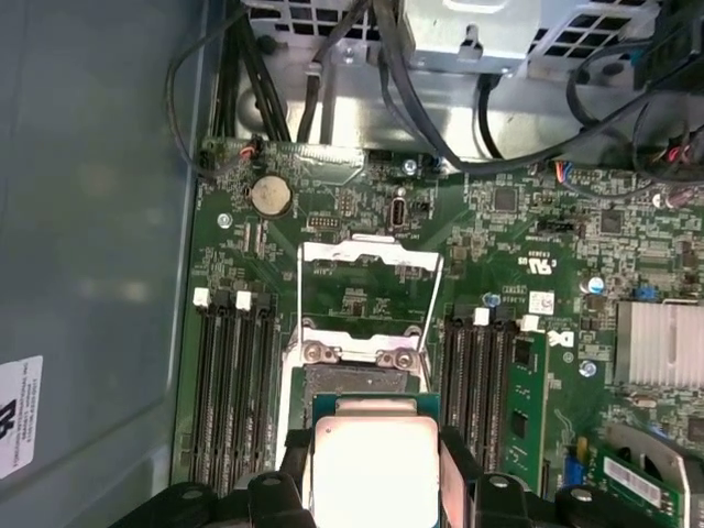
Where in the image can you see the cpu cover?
(369,250)

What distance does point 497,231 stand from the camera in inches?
9.06

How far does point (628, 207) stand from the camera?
0.232 metres

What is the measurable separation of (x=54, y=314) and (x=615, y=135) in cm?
26.1

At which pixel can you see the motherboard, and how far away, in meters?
[516,231], 0.230 meters

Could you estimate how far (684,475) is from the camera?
15.8 centimetres

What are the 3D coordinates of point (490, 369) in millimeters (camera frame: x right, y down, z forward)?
(71, 51, 221)

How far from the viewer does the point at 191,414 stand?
22.1 cm

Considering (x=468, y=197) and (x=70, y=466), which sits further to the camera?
(x=468, y=197)

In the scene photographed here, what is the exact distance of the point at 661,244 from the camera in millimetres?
231

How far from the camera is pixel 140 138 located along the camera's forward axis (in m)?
0.166

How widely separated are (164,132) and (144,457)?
0.145 m

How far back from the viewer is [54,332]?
0.124 m

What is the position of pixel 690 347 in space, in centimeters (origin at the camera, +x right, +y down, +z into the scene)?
(17.1, 3.9, 21.7)

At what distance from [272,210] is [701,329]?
22.6 cm

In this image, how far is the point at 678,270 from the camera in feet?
0.756

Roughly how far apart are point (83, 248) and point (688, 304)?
276 mm

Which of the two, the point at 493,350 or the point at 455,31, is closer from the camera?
the point at 455,31

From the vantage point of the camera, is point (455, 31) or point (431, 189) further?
point (431, 189)
